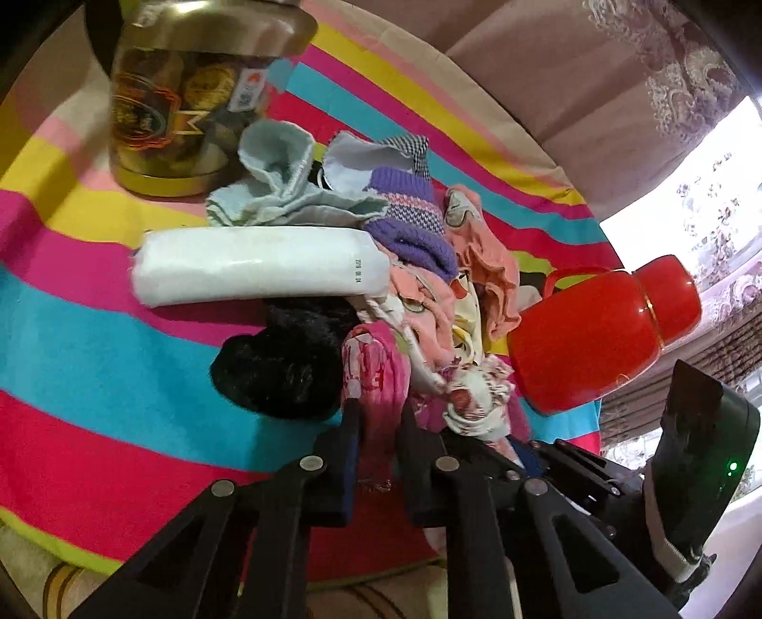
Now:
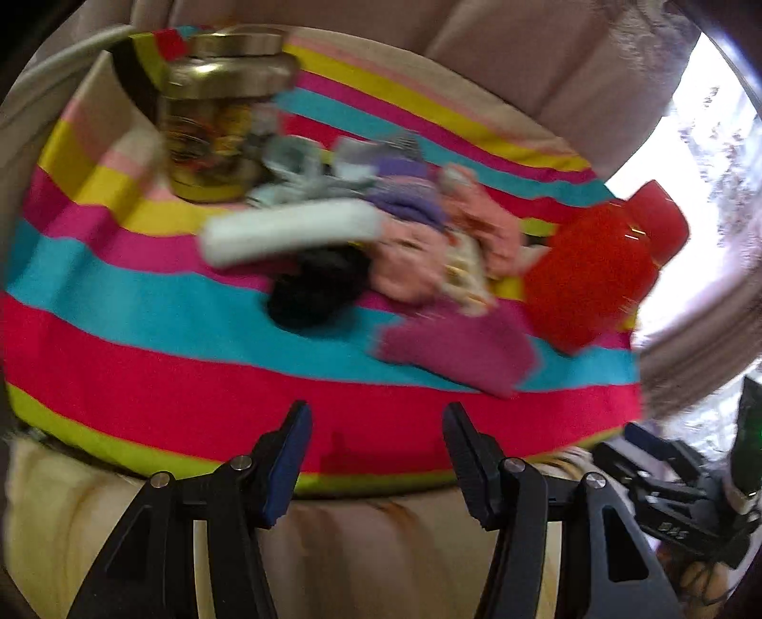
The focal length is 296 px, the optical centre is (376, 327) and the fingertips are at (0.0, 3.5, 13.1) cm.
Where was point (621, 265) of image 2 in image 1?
[625, 340]
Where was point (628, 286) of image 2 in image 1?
[629, 364]
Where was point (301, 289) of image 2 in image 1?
[264, 355]
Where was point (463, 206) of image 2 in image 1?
[476, 249]
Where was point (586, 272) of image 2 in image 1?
[584, 337]
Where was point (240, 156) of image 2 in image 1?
[207, 139]
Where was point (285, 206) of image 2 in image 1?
[256, 226]
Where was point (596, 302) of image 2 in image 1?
[590, 372]
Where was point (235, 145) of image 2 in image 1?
[202, 123]
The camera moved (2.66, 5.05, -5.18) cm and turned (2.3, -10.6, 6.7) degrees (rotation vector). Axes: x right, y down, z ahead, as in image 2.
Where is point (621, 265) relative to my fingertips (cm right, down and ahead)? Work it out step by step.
Match in image 1: (625, 340)
Lens distortion: too large to triangulate
Depth ~ 20.5 cm
Right of the camera ~ 23.3 cm
Down from the camera ~ -5.9 cm
From the fingertips = (right, down, depth) - fingertips = (23.3, -5.9, 20.5) - (0.0, 3.5, 13.1) = (23.3, -9.4, 7.4) cm
Between the fingers? no
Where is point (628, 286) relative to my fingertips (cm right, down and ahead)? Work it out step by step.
Match in image 1: (629, 364)
Lens distortion: too large to triangulate
Depth ~ 20.6 cm
Right of the camera ~ 24.4 cm
Down from the camera ~ -3.9 cm
From the fingertips = (right, down, depth) - fingertips = (24.4, -3.9, 20.6) - (0.0, 3.5, 13.1) = (24.4, -7.4, 7.5) cm
Between the fingers? no
